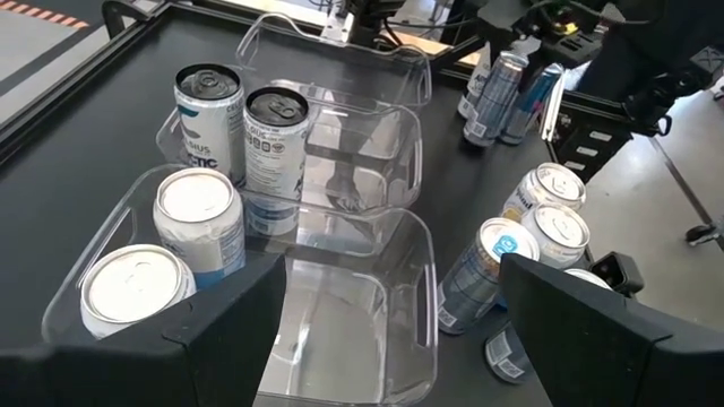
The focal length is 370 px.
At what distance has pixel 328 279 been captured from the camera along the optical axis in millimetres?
396

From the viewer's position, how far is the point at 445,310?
0.364 metres

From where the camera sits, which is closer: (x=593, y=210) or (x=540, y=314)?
(x=540, y=314)

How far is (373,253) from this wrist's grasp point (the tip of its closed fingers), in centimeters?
31.4

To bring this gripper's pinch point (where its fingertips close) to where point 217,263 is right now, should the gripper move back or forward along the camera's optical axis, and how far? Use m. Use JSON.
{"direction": "forward", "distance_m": 0.190}

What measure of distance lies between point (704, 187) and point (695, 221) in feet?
1.480

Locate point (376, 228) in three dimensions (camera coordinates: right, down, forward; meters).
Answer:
(0.011, 0.023, 0.382)

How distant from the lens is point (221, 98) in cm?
31.1

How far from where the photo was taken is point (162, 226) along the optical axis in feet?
0.870

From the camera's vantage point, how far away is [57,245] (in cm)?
36.6

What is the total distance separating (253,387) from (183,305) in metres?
0.028

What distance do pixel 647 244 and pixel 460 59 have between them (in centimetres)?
173.8

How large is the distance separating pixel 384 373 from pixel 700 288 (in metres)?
2.087

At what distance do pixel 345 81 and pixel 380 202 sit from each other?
0.288 meters

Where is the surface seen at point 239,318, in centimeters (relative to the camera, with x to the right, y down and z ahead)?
(-2.6, 2.3, 7.5)

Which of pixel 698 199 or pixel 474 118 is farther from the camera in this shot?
pixel 698 199

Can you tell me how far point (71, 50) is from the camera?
1.959 metres

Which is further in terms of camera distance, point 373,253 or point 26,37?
point 26,37

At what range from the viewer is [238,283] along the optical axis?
8.2 centimetres

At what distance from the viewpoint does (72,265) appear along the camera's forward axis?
1.171 ft

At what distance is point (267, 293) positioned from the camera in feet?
0.298

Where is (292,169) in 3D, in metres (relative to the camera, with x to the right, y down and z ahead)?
(-0.067, -0.035, 0.338)

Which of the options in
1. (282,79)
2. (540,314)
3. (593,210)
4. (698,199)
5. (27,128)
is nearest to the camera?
(540,314)

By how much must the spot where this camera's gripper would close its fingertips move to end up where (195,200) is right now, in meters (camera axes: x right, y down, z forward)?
(-0.139, -0.024, 0.166)

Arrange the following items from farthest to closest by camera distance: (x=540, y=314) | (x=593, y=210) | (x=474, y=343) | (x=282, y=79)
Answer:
(x=593, y=210)
(x=282, y=79)
(x=474, y=343)
(x=540, y=314)

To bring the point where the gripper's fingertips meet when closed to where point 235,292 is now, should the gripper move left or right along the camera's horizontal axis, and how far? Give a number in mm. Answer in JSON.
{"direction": "left", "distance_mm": 38}

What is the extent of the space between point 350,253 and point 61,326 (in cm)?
26.0
